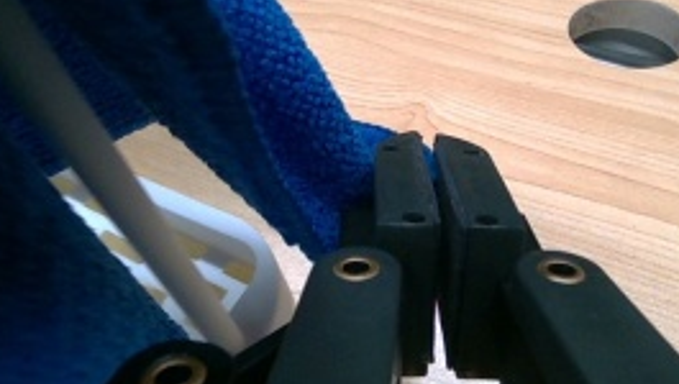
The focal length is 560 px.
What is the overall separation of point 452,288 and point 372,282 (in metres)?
0.02

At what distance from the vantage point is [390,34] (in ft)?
0.82

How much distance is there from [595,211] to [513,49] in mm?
87

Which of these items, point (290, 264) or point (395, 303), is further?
point (290, 264)

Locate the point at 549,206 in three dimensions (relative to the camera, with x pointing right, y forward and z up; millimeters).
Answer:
(70, 180, -5)

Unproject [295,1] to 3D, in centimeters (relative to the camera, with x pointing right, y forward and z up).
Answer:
(-2.2, 28.1, 9.7)

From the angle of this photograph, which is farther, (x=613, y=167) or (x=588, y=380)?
(x=613, y=167)

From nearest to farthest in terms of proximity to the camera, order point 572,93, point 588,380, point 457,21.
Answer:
point 588,380, point 572,93, point 457,21

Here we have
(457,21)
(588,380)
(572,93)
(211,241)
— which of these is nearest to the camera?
(588,380)

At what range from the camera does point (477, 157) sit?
101 millimetres

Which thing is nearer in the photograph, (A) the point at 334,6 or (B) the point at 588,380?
(B) the point at 588,380

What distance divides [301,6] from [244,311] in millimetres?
172

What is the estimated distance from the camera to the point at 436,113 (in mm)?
215

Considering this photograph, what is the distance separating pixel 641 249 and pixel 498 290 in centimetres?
11.2

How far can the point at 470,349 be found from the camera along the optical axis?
0.08 meters

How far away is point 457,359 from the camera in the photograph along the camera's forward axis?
0.273 ft

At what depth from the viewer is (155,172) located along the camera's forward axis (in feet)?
0.74

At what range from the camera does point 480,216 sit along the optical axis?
0.08 meters

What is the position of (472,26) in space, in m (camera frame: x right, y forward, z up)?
(0.060, 0.245, 0.075)

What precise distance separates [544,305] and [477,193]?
0.03 meters

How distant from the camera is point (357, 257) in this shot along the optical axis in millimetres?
73

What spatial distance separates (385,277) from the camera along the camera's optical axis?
0.07m

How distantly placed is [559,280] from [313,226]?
42 mm
